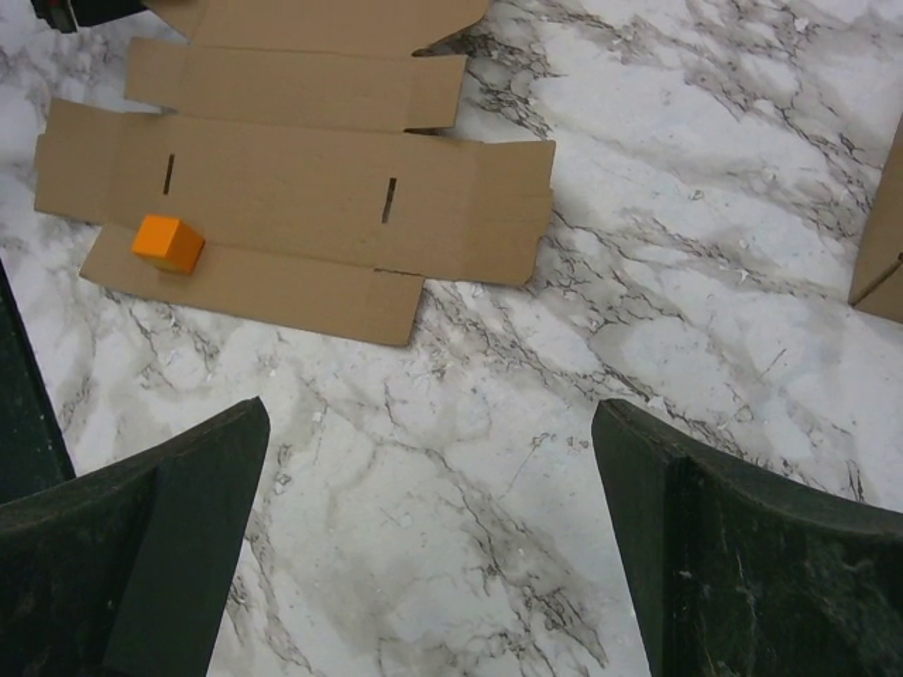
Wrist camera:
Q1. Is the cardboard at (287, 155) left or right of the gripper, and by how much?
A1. left: 10.4 centimetres

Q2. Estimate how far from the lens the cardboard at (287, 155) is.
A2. 38.0 centimetres

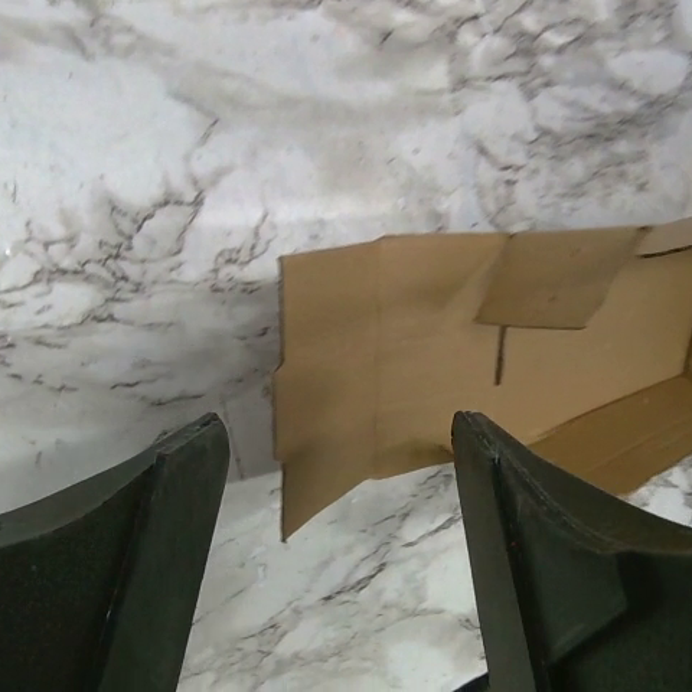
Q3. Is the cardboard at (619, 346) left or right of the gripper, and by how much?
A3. right: 13.5 centimetres

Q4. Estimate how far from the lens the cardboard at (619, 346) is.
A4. 28.3 centimetres

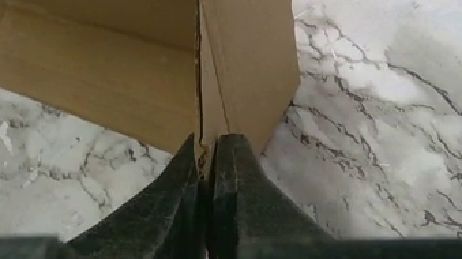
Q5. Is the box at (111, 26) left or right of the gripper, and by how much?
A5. left: 5.2 centimetres

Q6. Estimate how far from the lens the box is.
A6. 25.1 centimetres

